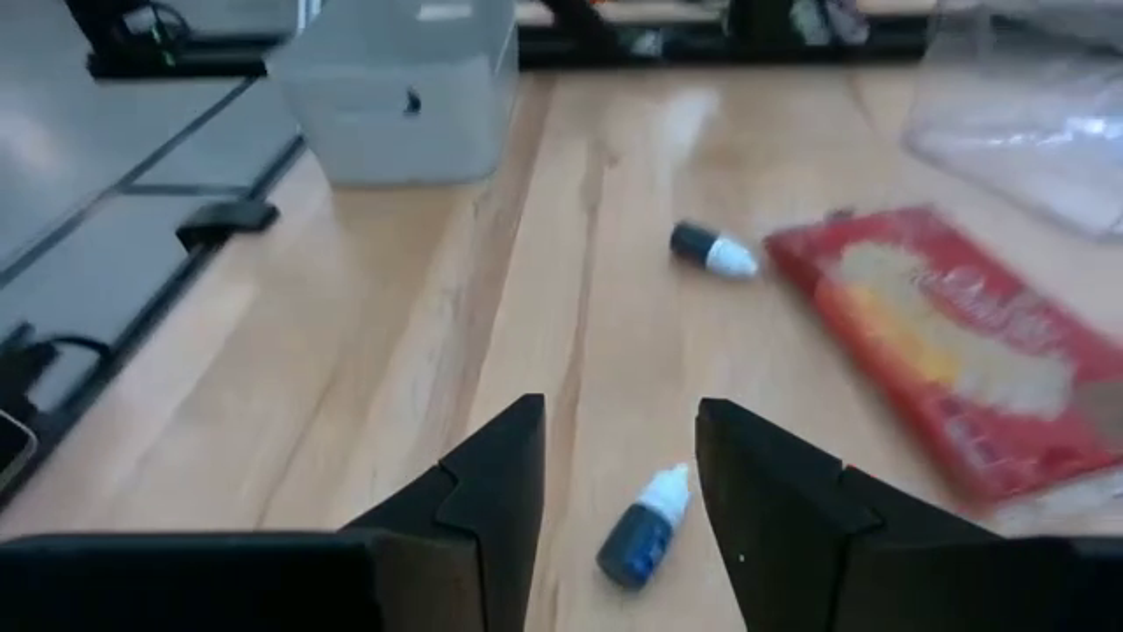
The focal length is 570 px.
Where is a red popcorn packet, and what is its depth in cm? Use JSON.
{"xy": [995, 374], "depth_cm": 22.8}
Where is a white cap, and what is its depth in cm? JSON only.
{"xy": [664, 497], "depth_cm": 20.2}
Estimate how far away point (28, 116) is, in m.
2.63
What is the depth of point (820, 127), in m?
0.41
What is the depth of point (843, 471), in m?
0.07
